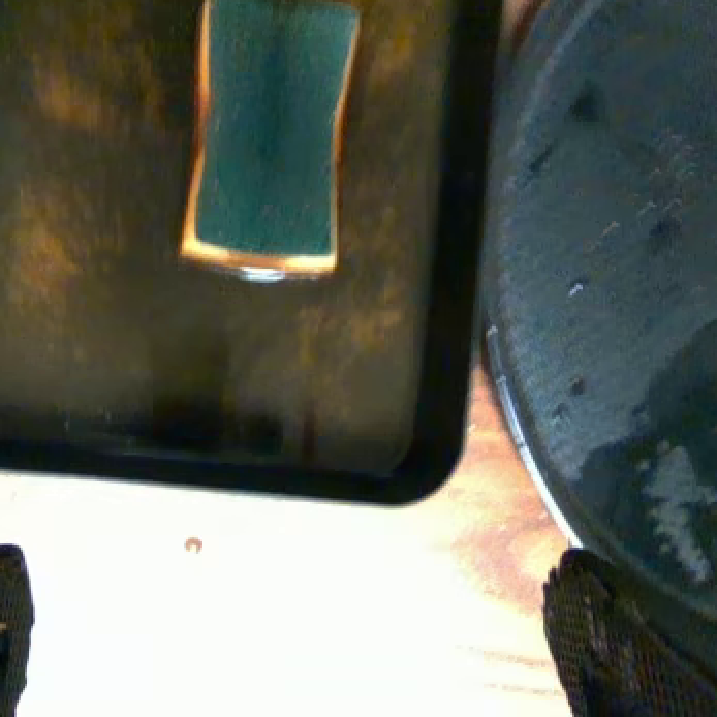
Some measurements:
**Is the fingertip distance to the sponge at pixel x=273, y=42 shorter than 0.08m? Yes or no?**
No

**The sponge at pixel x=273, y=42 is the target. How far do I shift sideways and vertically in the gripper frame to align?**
Left 0.006m and up 0.065m

